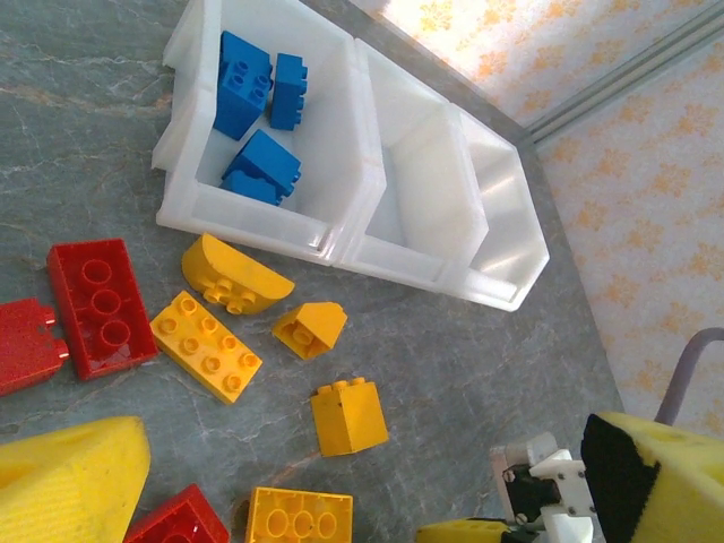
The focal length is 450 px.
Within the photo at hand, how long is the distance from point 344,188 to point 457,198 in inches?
5.04

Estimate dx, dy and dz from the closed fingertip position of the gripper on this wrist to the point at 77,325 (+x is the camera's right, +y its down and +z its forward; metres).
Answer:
(-0.127, -0.011, 0.106)

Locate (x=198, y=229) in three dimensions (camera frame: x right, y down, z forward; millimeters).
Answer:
(-90, -25, 252)

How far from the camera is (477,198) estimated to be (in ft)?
1.247

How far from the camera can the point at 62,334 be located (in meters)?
0.212

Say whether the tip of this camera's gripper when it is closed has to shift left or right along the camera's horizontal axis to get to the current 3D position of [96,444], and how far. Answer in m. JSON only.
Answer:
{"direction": "left", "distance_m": 0.049}

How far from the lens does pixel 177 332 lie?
24.3cm

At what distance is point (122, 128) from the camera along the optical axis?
27.7cm

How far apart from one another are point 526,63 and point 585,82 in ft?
0.433

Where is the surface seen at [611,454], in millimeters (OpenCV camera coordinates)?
(47, 33, 81)

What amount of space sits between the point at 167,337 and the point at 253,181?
11.2cm

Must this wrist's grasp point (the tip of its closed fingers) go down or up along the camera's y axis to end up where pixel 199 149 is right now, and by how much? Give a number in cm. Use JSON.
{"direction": "up", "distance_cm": 9.9}

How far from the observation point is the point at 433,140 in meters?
0.421

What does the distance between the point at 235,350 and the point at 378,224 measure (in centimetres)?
19.6

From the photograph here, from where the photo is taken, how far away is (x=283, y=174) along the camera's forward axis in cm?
30.7

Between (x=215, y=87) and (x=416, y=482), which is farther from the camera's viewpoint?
(x=416, y=482)

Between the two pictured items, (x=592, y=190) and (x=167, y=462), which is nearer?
(x=167, y=462)

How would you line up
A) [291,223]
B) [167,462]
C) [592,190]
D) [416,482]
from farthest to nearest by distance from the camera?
1. [592,190]
2. [416,482]
3. [291,223]
4. [167,462]

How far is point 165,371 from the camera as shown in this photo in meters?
0.240

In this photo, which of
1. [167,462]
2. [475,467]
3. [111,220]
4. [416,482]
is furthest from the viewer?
[475,467]

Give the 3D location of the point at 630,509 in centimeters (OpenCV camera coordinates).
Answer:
(4.7, 4.1, 7.6)

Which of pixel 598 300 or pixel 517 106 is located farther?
pixel 517 106

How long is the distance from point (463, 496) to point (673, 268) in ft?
1.713

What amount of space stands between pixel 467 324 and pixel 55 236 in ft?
1.160

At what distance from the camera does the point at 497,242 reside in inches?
18.89

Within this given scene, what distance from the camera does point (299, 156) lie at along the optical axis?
360mm

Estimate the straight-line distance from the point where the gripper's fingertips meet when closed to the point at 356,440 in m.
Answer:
0.186
